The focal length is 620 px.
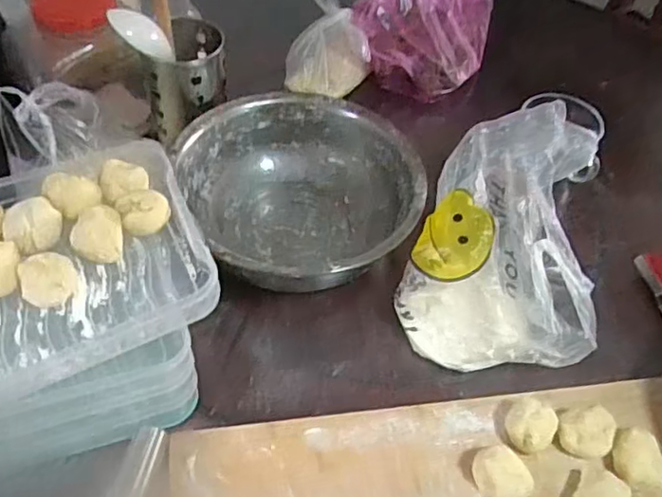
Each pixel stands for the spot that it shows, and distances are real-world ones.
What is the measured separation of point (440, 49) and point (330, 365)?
1.712ft

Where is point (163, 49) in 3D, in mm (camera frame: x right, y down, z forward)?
(-195, -232, 727)

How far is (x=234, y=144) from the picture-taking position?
30.93 inches

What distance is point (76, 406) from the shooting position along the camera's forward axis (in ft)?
1.774

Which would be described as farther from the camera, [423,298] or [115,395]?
[423,298]

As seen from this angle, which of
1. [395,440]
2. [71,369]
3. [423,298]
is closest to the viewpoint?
[71,369]

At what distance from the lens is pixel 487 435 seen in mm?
586

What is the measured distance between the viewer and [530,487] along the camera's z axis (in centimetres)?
53.7

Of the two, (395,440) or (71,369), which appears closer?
(71,369)

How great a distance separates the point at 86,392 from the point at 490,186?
452 mm

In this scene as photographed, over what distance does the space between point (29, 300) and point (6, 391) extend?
0.080 m

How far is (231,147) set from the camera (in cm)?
78.5

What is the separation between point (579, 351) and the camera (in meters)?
0.605

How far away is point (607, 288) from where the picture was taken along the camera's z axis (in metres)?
0.731

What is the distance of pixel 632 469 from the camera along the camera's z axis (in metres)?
0.560

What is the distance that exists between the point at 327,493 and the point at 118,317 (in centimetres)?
23.8

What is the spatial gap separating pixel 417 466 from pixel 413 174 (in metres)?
0.321

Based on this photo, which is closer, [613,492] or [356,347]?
[613,492]

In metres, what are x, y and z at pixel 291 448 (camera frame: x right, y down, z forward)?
(-0.036, 0.182, 0.567)

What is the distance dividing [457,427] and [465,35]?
2.163ft

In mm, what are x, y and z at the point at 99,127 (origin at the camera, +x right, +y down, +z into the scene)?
(-269, -140, 722)

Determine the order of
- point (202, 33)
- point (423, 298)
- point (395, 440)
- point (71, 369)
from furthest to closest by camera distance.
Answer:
1. point (202, 33)
2. point (423, 298)
3. point (395, 440)
4. point (71, 369)

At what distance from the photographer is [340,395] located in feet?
2.080
